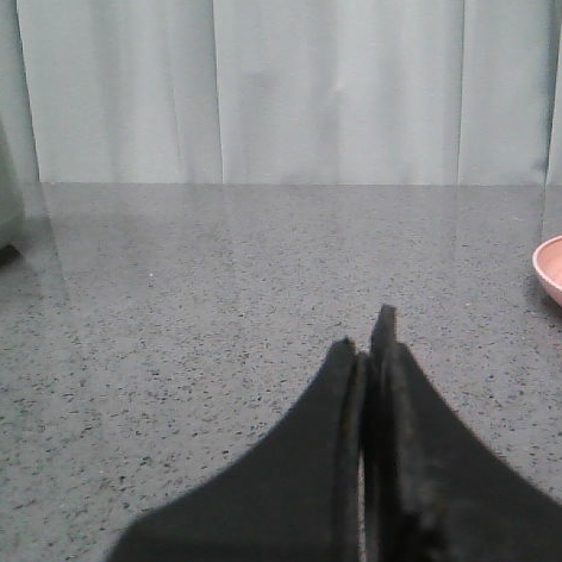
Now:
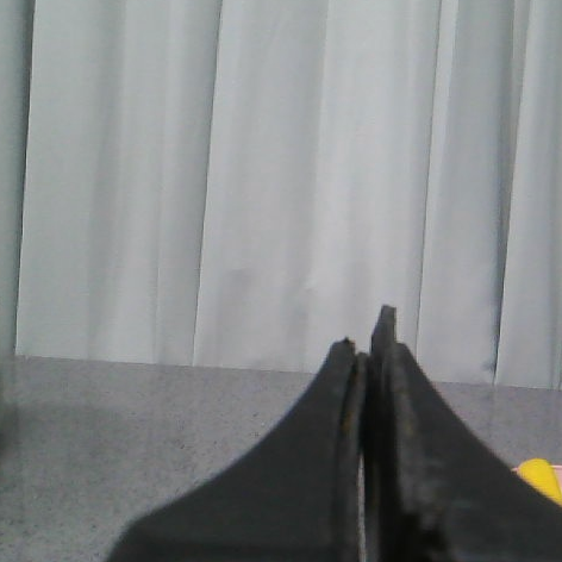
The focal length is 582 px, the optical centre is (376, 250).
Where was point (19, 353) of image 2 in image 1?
[43, 179]
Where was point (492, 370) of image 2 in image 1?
[543, 169]
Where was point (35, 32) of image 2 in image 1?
out of view
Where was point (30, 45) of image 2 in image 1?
out of view
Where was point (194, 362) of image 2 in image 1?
[224, 180]
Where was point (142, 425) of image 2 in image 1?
[174, 226]
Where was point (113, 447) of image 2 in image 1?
[145, 242]
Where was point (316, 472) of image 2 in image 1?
on the gripper
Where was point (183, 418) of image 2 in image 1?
[216, 220]
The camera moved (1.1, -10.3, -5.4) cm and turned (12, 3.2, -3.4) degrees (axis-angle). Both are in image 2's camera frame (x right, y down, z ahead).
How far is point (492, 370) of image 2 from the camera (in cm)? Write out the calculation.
Match in image 1: (543, 169)
Lens distortion: small
With the camera's turn undone = (543, 169) rotated by (-12, -3.2, 3.4) degrees = (508, 301)
Shift in y = 301 - 370 = -69 px
Pixels from centre = 301 - 250 = 51 px
Depth = (focal length · move down - pixels from centre · move ahead) / shift = (582 · (-10.3) - 51 · (-5.4)) / (-69) = (-5994.6 - (-275.4)) / (-69) = -5719.2 / (-69) = 82.9 cm
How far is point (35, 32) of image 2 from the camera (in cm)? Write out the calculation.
Match in image 1: out of view, so can't triangulate
Estimated depth ≈ 77.8 cm
